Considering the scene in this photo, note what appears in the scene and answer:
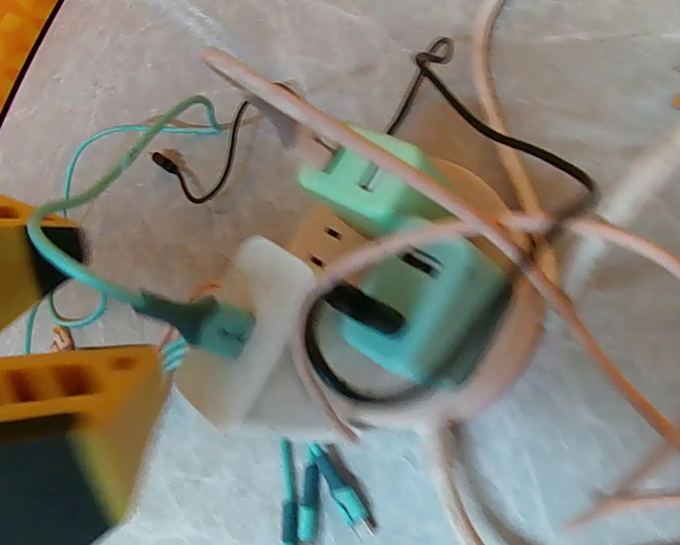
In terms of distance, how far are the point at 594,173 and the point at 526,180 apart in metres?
0.028

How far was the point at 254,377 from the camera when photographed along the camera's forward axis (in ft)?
0.527

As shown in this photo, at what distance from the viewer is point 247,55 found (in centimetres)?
35.1

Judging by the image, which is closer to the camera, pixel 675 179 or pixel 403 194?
pixel 403 194

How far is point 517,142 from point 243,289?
0.130 meters

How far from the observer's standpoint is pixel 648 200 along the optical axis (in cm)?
19.9

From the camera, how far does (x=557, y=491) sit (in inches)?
7.36

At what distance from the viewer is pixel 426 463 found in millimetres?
216

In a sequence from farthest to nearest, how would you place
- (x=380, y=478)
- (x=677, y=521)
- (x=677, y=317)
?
(x=380, y=478)
(x=677, y=317)
(x=677, y=521)

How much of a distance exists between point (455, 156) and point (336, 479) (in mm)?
142

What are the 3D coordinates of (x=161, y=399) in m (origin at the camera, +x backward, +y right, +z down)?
(-0.134, -0.042, 0.030)

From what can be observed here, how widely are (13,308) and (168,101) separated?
0.808ft

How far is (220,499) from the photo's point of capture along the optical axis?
26.1 centimetres

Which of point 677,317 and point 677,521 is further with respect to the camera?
point 677,317

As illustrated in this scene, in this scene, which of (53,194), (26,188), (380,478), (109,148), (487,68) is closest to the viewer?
(380,478)

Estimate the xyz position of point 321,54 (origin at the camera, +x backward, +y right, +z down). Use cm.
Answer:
(-31.6, -1.0, -12.0)

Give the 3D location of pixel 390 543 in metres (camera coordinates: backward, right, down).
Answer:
(-0.213, 0.020, 0.104)

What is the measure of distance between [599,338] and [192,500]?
0.199m

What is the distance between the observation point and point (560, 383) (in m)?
0.199

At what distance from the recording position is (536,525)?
0.612ft

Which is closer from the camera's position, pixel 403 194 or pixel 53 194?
pixel 403 194

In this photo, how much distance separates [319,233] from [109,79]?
31.2cm

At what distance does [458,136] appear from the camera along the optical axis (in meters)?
0.253
